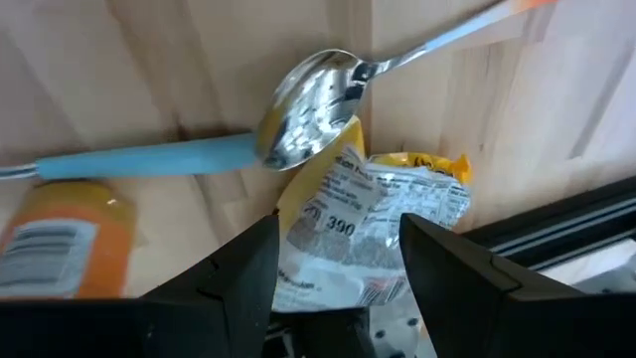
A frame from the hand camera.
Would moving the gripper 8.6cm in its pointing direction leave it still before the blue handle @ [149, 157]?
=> No.
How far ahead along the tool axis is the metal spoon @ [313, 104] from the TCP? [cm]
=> 4.3cm.
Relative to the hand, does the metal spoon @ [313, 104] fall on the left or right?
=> Left.
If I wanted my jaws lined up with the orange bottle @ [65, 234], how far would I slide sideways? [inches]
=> Left: 4.5in.
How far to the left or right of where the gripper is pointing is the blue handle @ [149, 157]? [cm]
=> Left: 8.3cm.
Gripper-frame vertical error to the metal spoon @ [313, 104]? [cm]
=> Up: 3.7cm.
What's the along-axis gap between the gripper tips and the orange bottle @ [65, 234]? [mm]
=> 19mm.
